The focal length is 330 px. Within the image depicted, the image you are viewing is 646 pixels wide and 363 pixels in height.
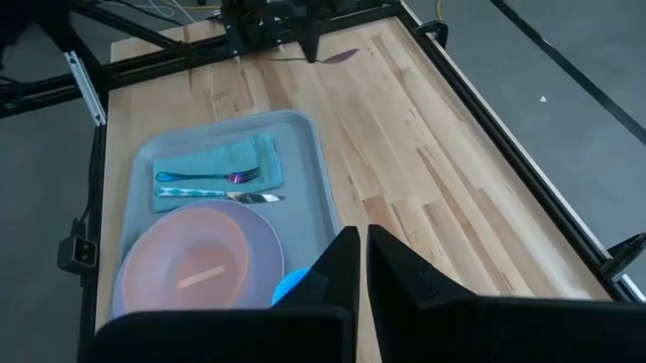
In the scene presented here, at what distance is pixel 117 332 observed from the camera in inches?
1.32

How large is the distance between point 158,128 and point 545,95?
6.544 ft

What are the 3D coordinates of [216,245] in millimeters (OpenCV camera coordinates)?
(-181, 99, 513)

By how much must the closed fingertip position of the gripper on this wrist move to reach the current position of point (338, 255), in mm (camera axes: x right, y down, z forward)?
(-9, -1, -30)

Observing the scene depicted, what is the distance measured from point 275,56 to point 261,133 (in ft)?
0.848

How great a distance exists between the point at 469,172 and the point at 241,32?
615 mm

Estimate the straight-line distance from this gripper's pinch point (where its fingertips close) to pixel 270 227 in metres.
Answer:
0.422

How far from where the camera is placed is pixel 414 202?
554 millimetres

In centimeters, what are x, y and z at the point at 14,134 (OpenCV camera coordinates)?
(-190.0, -29.2, 192.9)

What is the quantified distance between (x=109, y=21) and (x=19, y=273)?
1440 mm

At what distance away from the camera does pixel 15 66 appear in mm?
2281

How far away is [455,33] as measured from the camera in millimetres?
2197

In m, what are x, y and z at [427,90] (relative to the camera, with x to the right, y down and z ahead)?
(0.206, -0.199, 0.692)

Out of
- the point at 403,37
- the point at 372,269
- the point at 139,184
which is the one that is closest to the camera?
the point at 372,269

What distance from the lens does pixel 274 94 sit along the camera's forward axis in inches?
28.35

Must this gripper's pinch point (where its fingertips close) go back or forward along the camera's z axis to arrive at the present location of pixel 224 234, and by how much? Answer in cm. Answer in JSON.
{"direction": "forward", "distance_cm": 39.9}

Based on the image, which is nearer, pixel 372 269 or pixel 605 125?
pixel 372 269

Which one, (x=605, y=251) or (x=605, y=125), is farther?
(x=605, y=125)

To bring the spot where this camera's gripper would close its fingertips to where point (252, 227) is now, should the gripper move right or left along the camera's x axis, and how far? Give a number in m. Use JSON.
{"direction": "left", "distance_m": 0.135}

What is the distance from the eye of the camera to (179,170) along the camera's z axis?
609 millimetres

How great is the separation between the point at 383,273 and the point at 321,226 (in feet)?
1.527

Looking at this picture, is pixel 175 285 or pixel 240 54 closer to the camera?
pixel 175 285

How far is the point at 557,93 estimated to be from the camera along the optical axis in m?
1.831

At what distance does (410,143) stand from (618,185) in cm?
148.2

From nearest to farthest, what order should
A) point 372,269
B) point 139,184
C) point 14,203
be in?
1. point 372,269
2. point 139,184
3. point 14,203

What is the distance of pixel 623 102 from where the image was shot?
1758 millimetres

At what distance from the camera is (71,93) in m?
0.750
